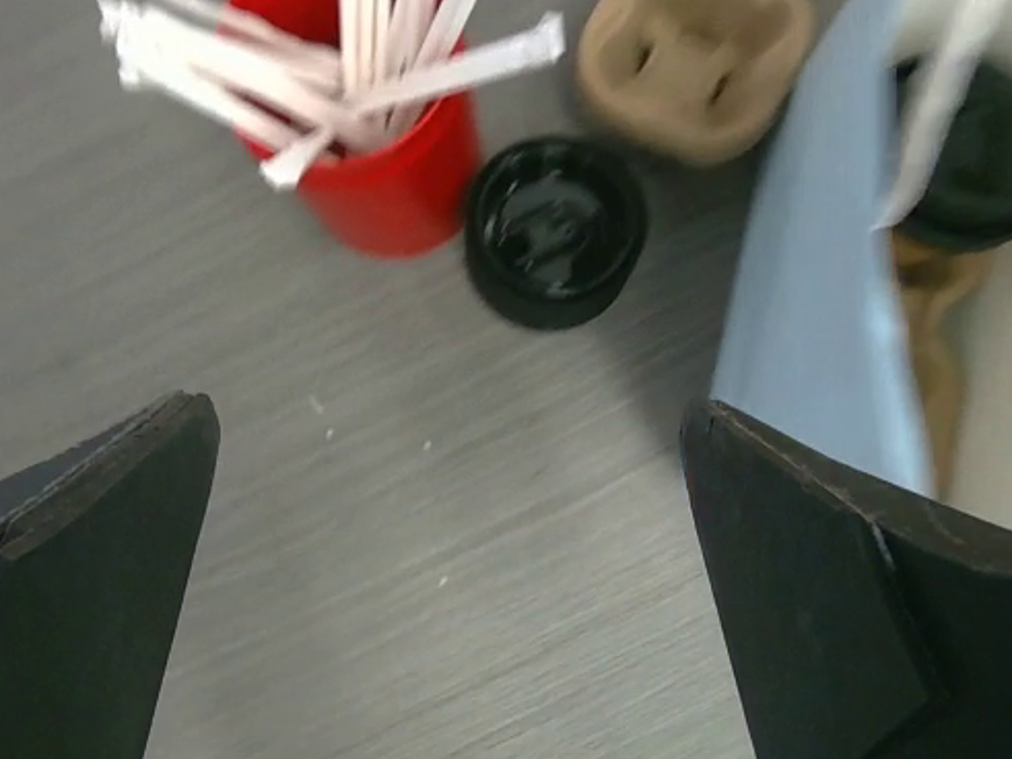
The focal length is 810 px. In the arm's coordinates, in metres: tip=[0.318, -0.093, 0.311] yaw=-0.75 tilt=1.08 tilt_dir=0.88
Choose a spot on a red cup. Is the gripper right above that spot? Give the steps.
Red cup: at (392, 203)
Spot straight below the gripper: (511, 451)
Error right in the image ~ -0.049 m
Error up in the image ~ 0.110 m
Image right, in the arm's axes = (cos(yaw), sin(yaw)) = (cos(-0.75), sin(-0.75)) = (0.732, -0.682)
Image up, in the arm's axes = (-sin(yaw), cos(yaw)) = (0.682, 0.732)
Move = error right * image right + error up * image up = -0.049 * (0.732, -0.682) + 0.110 * (0.682, 0.732) = (0.039, 0.114) m
Goal = tip + move = (0.318, -0.093) + (0.039, 0.114) = (0.357, 0.021) m
Length of the move = sqrt(0.039**2 + 0.114**2) = 0.120 m
Lined up (within 0.02 m)? 0.120 >= 0.02, so no
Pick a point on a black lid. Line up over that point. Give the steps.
Black lid: at (557, 209)
Spot straight below the gripper: (511, 451)
Error right in the image ~ 0.027 m
Error up in the image ~ 0.118 m
Image right, in the arm's axes = (cos(yaw), sin(yaw)) = (cos(-0.75), sin(-0.75)) = (0.732, -0.682)
Image up, in the arm's axes = (-sin(yaw), cos(yaw)) = (0.682, 0.732)
Move = error right * image right + error up * image up = 0.027 * (0.732, -0.682) + 0.118 * (0.682, 0.732) = (0.100, 0.068) m
Goal = tip + move = (0.318, -0.093) + (0.100, 0.068) = (0.418, -0.025) m
Length of the move = sqrt(0.100**2 + 0.068**2) = 0.121 m
Already lined up (within 0.02 m)? 0.121 >= 0.02, so no
